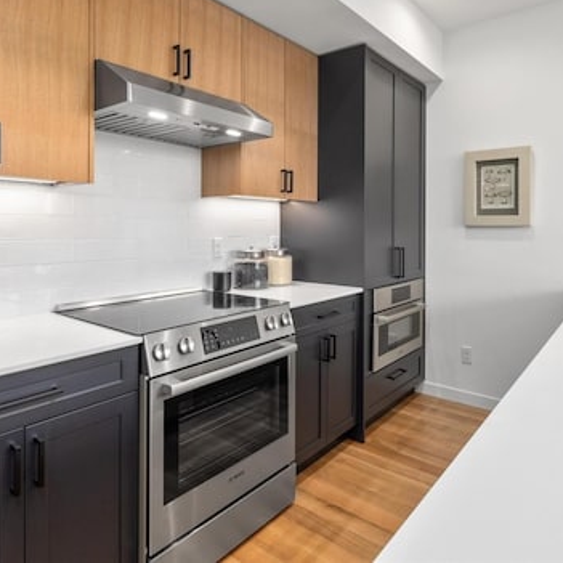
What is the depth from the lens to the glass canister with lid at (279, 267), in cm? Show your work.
Edge pixels: (279, 247), (279, 286)
Real size across the view ≈ 23.7 cm
Size in the image = 286 - 247 = 39 px
Focal length ≈ 460 px
Depth = focal length × real size / size in the image = 460 × 23.7 / 39 = 279.5 cm
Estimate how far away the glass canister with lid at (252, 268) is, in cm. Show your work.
Edge pixels: (250, 247), (249, 289)
Real size across the view ≈ 24.3 cm
Size in the image = √((250 - 249)² + (289 - 247)²) = 42 px
Depth = focal length × real size / size in the image = 460 × 24.3 / 42 = 266.1 cm
